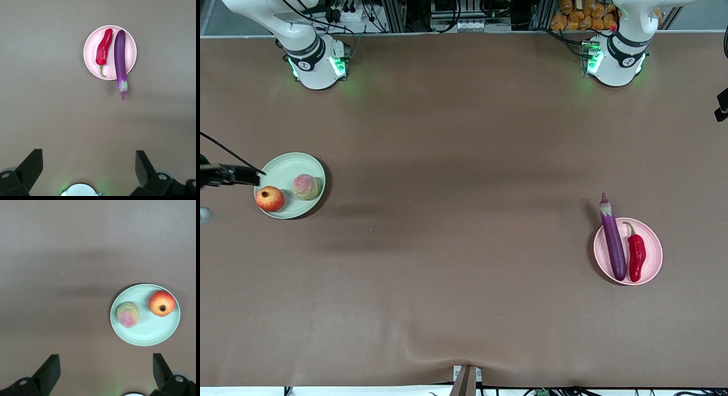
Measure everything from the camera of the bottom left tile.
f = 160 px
Operator question: is the pale green plate located at (148, 330) to the gripper's left in this view?
A. Yes
B. No
B. No
For alignment with the round red fruit located at (162, 303), how should the TCP move sideways and vertically in the tool frame?
A. right: 140 mm / up: 13 mm
B. left: 140 mm / up: 13 mm
A. right: 140 mm / up: 13 mm
Estimate the left/right move needed to align the gripper with the pink-and-yellow-green fruit located at (127, 314).
A. left: 46 mm
B. right: 46 mm
B. right: 46 mm
